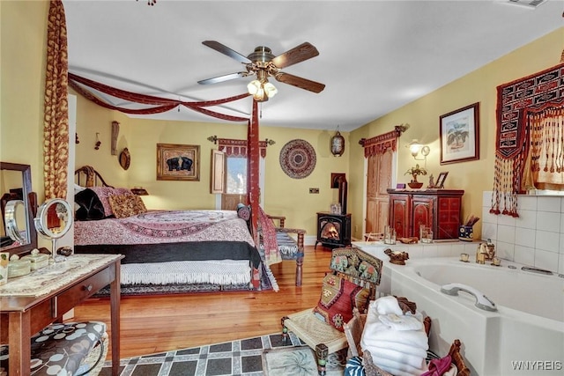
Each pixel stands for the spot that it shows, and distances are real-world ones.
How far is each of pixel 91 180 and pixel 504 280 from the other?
4758 mm

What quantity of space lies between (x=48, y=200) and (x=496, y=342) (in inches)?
104

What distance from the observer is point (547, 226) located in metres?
2.05

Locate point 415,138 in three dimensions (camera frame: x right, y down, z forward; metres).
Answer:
(1.93, -0.71, 3.62)

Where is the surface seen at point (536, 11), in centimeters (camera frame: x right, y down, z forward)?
(184, -127, 181)

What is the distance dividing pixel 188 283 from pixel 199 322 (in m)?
0.78

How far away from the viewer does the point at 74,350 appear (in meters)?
1.19

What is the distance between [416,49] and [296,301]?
2768 mm

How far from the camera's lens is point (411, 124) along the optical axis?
370cm

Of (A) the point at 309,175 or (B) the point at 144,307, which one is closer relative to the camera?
(B) the point at 144,307

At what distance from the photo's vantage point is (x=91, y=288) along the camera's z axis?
1323mm

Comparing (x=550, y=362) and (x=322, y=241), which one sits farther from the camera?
(x=322, y=241)

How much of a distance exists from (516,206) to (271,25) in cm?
267

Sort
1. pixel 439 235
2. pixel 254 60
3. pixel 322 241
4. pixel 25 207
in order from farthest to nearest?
pixel 322 241, pixel 439 235, pixel 254 60, pixel 25 207

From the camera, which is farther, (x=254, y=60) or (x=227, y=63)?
(x=227, y=63)

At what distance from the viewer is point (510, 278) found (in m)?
2.02

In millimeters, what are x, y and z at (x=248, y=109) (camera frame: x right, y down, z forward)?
(-583, -1347, 4309)

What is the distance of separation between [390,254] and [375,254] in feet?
0.52

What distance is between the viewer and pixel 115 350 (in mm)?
1581

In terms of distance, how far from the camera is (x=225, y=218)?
3225 millimetres

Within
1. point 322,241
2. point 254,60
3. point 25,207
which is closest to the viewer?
point 25,207

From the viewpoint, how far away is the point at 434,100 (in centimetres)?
325

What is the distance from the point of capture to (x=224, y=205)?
5223 millimetres
